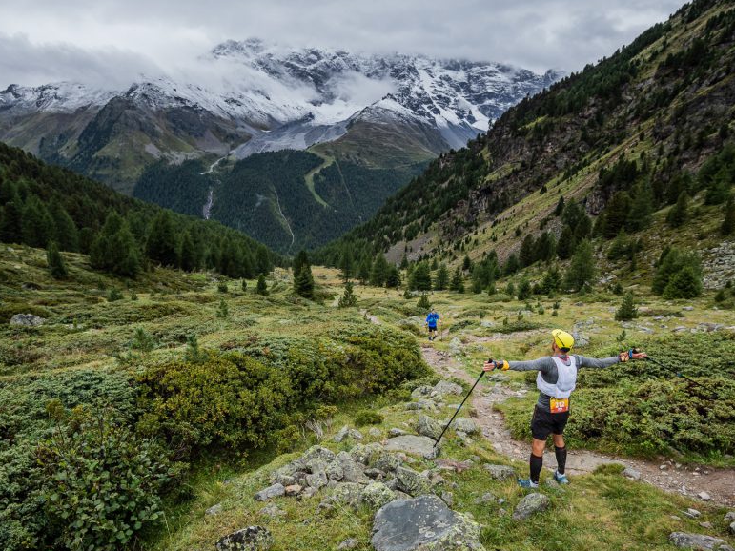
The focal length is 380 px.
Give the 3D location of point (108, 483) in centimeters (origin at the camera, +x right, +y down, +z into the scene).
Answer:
(-496, 397, 751)

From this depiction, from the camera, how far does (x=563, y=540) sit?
6.91 m

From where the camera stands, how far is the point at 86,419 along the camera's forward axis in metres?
9.09

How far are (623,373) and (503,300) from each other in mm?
33742

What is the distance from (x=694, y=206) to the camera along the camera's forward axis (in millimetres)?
56057

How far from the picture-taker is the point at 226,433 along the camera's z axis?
10824 millimetres

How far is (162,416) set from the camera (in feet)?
34.1

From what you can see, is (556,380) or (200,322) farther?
(200,322)

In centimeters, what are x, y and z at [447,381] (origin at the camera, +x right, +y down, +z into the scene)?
(348, 455, 1649)

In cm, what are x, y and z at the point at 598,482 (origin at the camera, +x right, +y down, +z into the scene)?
(518, 463, 862)

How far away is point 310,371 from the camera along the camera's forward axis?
1418cm

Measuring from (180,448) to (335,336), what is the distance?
885cm

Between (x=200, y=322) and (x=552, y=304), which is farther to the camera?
(x=552, y=304)

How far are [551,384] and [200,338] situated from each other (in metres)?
14.8

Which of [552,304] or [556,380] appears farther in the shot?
[552,304]

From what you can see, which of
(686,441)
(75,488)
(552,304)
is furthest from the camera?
(552,304)

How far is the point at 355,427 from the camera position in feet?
39.6

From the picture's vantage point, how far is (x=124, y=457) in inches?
332

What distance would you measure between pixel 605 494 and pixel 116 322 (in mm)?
26420

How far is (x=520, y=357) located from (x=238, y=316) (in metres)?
18.6

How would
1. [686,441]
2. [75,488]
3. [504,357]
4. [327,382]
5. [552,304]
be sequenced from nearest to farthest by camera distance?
[75,488] < [686,441] < [327,382] < [504,357] < [552,304]

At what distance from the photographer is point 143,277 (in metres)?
49.6

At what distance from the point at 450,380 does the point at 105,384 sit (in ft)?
41.0
